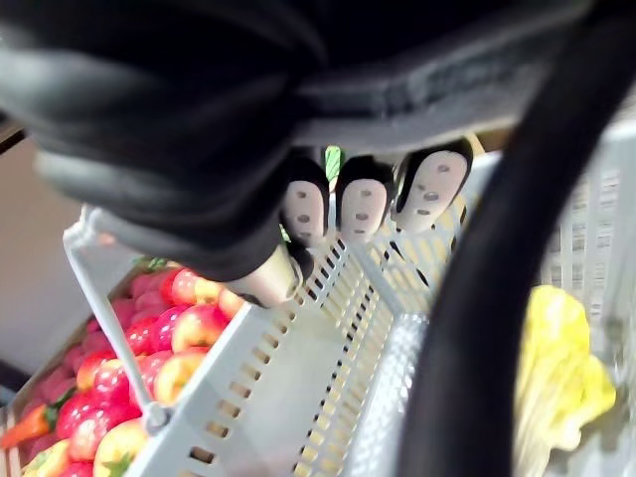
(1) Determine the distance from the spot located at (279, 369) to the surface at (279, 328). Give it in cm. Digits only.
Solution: 3.2
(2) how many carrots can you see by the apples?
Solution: There is one carrot visible.
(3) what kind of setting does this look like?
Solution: a produce display, like a grocery store
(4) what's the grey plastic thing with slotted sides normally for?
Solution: holding or carrying items
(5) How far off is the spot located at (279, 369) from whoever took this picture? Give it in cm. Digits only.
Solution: 24.2
